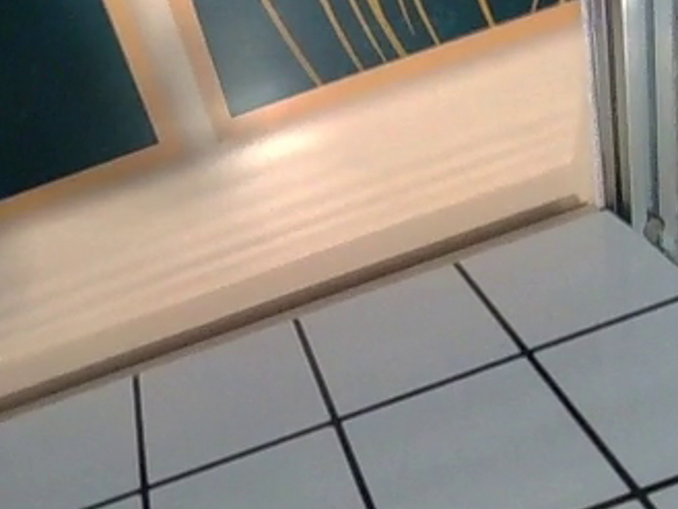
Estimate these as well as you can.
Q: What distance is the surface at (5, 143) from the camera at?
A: 43.5 cm.
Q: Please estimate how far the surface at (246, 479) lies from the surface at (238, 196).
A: 17.6 cm.
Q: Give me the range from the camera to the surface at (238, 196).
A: 48.2 cm.
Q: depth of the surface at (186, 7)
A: 43.1 cm.
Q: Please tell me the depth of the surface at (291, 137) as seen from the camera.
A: 47.5 cm.
